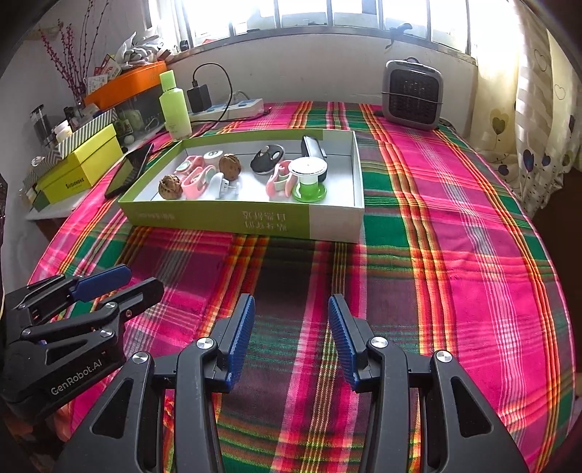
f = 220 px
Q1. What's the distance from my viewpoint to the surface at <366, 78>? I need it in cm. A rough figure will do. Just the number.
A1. 46

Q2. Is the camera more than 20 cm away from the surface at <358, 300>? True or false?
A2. false

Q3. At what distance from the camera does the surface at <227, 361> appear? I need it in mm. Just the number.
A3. 71

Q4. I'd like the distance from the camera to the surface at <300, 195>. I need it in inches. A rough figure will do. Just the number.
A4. 8

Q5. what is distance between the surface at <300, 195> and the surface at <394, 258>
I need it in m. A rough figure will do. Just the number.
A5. 0.10

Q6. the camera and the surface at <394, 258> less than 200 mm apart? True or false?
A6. true

